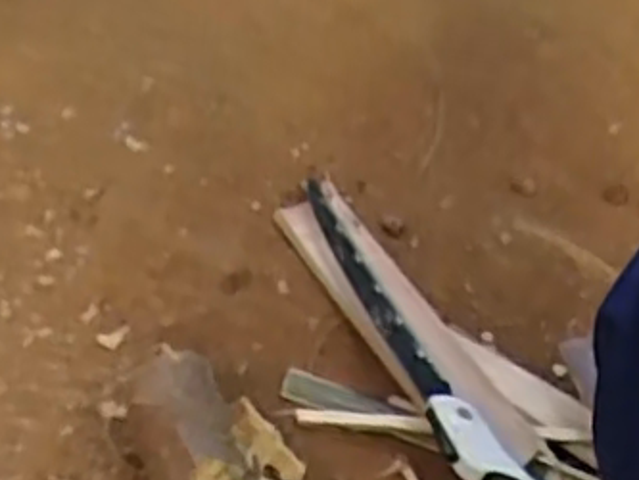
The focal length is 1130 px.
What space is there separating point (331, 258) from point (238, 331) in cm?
11.8

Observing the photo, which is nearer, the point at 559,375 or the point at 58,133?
the point at 559,375

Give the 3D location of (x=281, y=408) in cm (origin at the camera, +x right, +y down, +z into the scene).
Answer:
(-3.3, 14.5, 98.0)

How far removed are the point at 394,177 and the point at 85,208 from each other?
33.7cm

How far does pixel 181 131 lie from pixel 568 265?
1.414ft

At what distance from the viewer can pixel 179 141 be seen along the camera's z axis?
1.198 meters

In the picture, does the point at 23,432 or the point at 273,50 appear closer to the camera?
the point at 23,432

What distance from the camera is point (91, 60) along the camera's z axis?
4.197ft

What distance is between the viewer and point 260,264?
1.081 metres

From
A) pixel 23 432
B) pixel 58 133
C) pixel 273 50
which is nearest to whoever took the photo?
pixel 23 432

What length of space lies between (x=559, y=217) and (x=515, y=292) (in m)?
0.128

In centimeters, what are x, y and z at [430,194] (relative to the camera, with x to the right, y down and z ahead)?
(12.1, -4.9, 123.0)

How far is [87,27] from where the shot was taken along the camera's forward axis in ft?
4.362

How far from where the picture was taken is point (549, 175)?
132.0cm

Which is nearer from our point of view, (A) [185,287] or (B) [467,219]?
(A) [185,287]

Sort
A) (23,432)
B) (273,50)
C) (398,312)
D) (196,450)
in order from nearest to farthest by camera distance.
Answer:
(196,450), (23,432), (398,312), (273,50)

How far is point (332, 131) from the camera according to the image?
128.4cm

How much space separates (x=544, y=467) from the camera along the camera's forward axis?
94.4cm

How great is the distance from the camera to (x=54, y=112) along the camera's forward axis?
1.219 m

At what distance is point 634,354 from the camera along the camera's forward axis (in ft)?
1.604

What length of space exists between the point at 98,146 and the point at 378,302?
0.352 meters

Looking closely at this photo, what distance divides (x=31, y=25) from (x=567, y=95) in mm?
653

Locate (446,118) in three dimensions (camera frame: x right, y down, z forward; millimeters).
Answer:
(150, -144, 1340)
